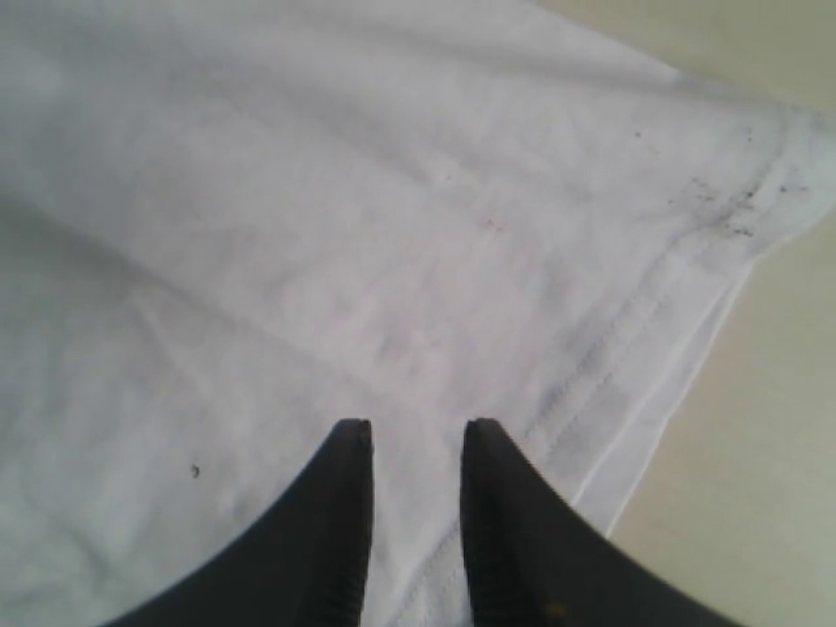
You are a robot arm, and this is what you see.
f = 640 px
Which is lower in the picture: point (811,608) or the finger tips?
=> Point (811,608)
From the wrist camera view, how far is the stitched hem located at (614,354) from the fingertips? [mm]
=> Approx. 85 millimetres
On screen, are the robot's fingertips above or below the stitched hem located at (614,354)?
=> Below
